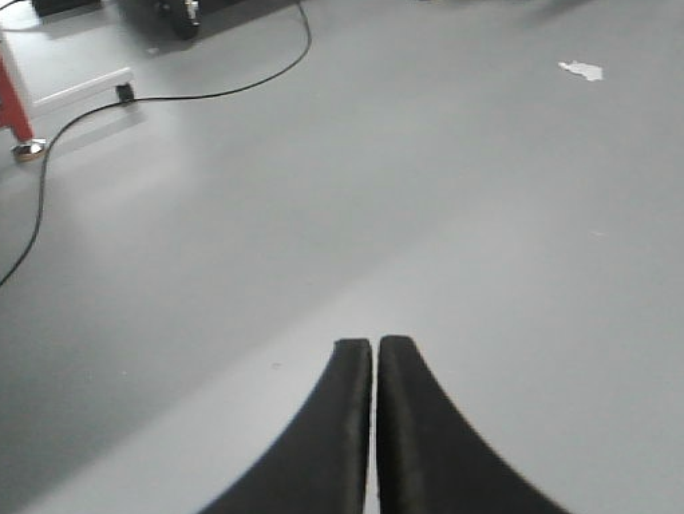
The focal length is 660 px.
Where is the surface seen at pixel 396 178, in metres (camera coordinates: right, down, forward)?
(0.137, -0.196, 1.640)

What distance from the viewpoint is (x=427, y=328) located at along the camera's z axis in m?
1.332

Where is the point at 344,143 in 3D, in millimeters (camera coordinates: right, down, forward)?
(7, -300, 1741)

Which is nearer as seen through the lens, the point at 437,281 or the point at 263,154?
the point at 437,281

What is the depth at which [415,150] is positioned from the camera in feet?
5.630

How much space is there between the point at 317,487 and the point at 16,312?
1.470 meters

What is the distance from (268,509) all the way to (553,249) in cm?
147.7

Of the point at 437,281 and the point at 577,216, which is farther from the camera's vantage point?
the point at 577,216

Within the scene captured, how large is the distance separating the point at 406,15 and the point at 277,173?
0.912 m

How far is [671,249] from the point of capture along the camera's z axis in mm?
1457

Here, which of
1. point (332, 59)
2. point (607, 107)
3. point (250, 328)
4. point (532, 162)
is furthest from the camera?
point (332, 59)

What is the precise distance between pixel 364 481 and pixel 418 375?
1.7 cm

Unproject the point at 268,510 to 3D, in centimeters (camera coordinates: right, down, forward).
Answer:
(-0.7, 2.5, 6.9)

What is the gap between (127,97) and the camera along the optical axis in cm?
188.8

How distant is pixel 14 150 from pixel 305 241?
81.0cm

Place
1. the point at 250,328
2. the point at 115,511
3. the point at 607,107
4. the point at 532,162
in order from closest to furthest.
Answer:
1. the point at 115,511
2. the point at 250,328
3. the point at 532,162
4. the point at 607,107

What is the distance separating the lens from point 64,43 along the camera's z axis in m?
2.139

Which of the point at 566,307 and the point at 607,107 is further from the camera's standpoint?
the point at 607,107

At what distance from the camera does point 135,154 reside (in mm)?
1731

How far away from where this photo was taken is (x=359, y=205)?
62.21 inches

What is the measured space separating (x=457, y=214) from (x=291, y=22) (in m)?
1.049

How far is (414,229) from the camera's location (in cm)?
152.0

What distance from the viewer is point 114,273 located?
4.769 ft
